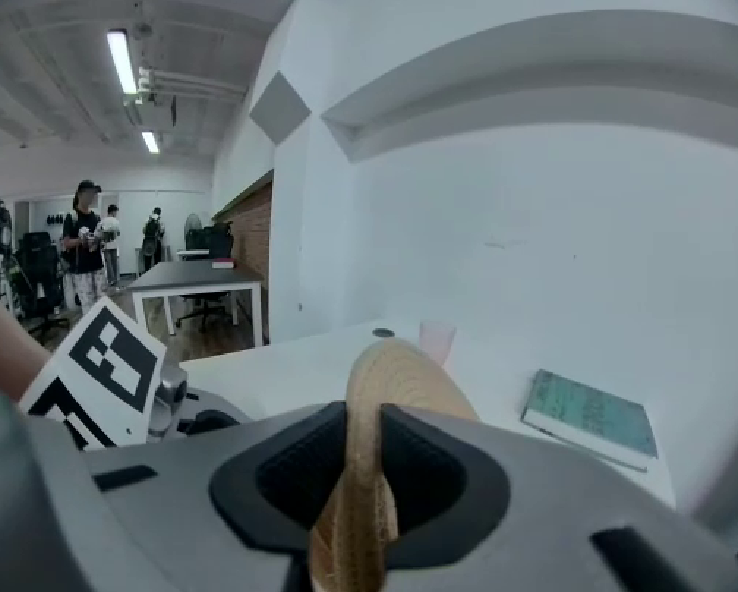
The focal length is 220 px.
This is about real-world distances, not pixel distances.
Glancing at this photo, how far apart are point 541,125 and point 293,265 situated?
86.9 centimetres

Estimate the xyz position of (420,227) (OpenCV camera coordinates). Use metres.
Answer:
(0.149, -0.194, 0.606)

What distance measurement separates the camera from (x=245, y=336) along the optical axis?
2.012 m

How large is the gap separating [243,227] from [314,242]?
2086 mm

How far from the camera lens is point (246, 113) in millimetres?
1825

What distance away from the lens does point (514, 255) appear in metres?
0.434

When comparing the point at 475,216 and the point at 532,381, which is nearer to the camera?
the point at 532,381

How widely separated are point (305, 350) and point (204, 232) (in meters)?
4.226

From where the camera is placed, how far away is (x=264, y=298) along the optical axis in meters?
1.851

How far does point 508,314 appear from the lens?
456mm

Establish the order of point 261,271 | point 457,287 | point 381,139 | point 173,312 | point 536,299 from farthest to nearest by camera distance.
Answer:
point 173,312 > point 261,271 > point 381,139 > point 457,287 > point 536,299

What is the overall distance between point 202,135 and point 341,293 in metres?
5.446

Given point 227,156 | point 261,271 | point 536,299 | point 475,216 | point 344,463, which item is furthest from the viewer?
point 227,156

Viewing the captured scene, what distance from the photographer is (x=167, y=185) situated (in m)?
3.971

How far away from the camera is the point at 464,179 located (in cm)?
49.2

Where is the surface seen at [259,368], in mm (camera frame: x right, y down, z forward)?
(-220, 147, 406)

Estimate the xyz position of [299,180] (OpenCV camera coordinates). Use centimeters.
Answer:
(-25.9, -43.2, 75.0)

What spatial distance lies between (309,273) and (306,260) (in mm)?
52

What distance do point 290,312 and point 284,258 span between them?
0.233 m

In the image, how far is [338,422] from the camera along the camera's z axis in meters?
0.098

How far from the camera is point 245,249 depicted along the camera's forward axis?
2.318 meters

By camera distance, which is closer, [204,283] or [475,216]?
[475,216]

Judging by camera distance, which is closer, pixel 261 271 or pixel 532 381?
pixel 532 381
